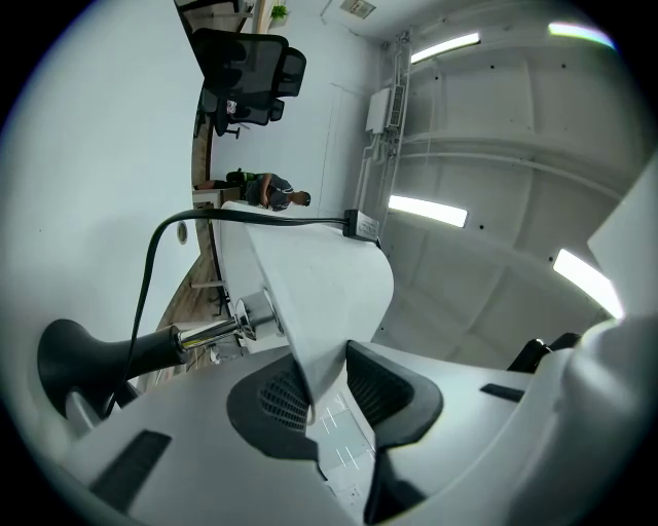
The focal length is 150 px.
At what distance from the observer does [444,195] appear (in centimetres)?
216.0

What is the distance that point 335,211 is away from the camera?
332.7 centimetres

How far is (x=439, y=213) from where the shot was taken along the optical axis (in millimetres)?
1589

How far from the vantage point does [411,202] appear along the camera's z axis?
75.49 inches

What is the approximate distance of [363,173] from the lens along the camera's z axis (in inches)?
106.70

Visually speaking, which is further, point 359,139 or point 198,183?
point 359,139

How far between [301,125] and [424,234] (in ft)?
10.181

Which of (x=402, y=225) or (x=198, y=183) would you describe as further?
(x=402, y=225)

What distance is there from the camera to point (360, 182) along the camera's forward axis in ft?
9.209

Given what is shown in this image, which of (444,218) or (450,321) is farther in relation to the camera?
(450,321)

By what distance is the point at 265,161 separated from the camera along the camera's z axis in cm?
237.4

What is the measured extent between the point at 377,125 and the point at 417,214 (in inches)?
78.49

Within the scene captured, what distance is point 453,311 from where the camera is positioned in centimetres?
226.2

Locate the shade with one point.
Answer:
(318, 289)

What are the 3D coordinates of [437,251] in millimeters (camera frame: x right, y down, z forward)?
(1920, -268, 2499)

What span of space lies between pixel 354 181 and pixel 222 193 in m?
3.008

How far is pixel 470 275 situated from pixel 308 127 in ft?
12.551

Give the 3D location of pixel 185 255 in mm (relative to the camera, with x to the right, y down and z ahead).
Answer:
(-430, -32, 361)
